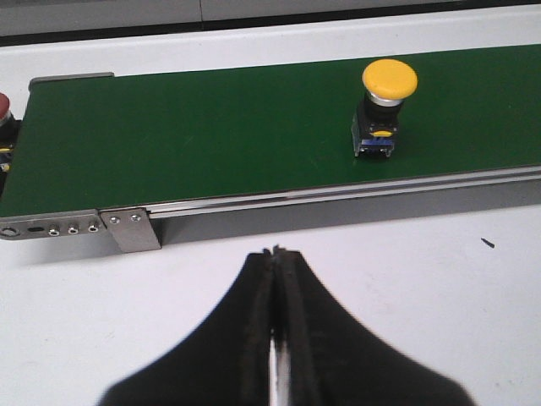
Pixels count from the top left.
Of the yellow button near (390, 79) and the red button near (4, 101), the shallower in depth is the yellow button.
The physical width of the yellow button near (390, 79) comes out to 4 cm.
